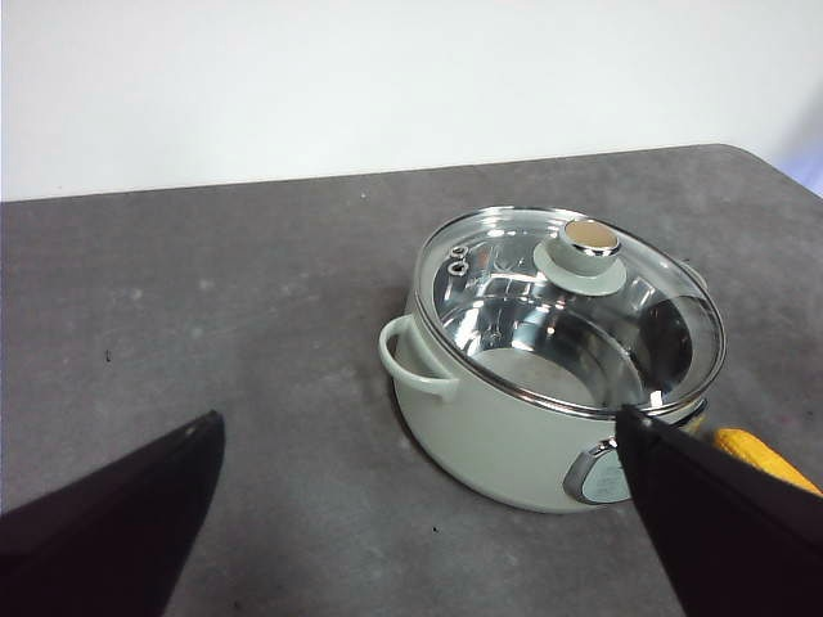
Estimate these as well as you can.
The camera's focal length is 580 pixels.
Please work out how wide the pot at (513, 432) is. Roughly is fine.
21cm

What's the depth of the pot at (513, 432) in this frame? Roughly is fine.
39cm

